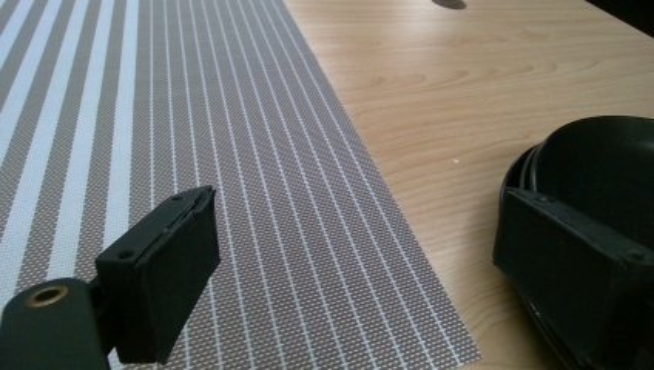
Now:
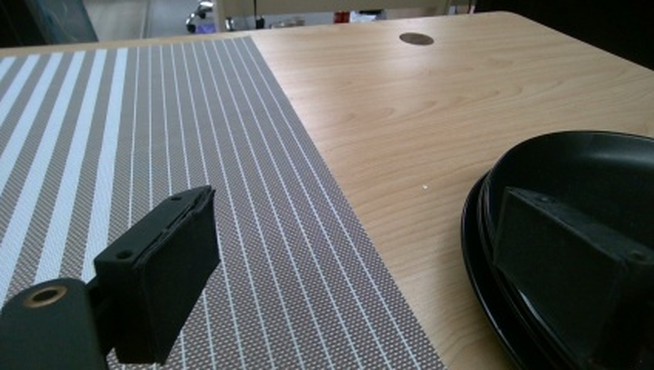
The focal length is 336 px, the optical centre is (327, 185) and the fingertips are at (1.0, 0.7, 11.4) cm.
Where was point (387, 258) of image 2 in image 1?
[419, 230]
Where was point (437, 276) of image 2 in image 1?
[466, 253]
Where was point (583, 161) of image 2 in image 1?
[626, 148]
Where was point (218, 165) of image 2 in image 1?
[242, 120]
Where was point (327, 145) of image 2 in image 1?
[356, 108]
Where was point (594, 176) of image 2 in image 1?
[635, 165]
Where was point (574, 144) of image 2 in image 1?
[619, 129]
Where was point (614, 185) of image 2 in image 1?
[652, 176]
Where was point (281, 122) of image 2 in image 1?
[307, 80]
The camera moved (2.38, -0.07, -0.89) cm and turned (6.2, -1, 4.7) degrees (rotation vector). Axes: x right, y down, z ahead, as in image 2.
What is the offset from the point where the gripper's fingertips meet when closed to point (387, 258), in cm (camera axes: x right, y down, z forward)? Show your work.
In image 1: (419, 230)
Lens distortion: small
Corrected for the turn = (419, 230) rotated by (-6.2, 1, -4.7) degrees = (432, 260)
Disparity in x = 432 - 387 = 45 px
Pixels from centre = 432 - 327 = 105 px
Depth = (focal length * move right - pixels from centre * move ahead) / disparity = (336 * 2.38 - 105 * (-0.89)) / 45 = (799.68 - (-93.45)) / 45 = 893.13 / 45 = 19.8 cm
Right of the camera = (x - centre x) * depth / focal length = (387 - 327) * 19.8 / 336 = 3.5 cm
Down from the camera = (y - centre y) * depth / focal length = (258 - 185) * 19.8 / 336 = 4.3 cm
Offset = (right, down, depth) - fingertips = (3.5, 4.3, 19.8) - (1.0, 0.7, 11.4) = (2.5, 3.6, 8.4) cm
Between the fingers? no
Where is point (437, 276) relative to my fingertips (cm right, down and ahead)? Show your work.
In image 1: (466, 253)
Lens distortion: small
Corrected for the turn = (466, 253) rotated by (-6.2, 1, -4.7) degrees = (484, 280)
Disparity in x = 484 - 437 = 47 px
Pixels from centre = 484 - 327 = 157 px
Depth = (focal length * move right - pixels from centre * move ahead) / disparity = (336 * 2.38 - 157 * (-0.89)) / 47 = (799.68 - (-139.73)) / 47 = 939.41 / 47 = 20.0 cm
Right of the camera = (x - centre x) * depth / focal length = (437 - 327) * 20.0 / 336 = 6.5 cm
Down from the camera = (y - centre y) * depth / focal length = (276 - 185) * 20.0 / 336 = 5.4 cm
Offset = (right, down, depth) - fingertips = (6.5, 5.4, 20.0) - (1.0, 0.7, 11.4) = (5.5, 4.7, 8.6) cm
Between the fingers? no
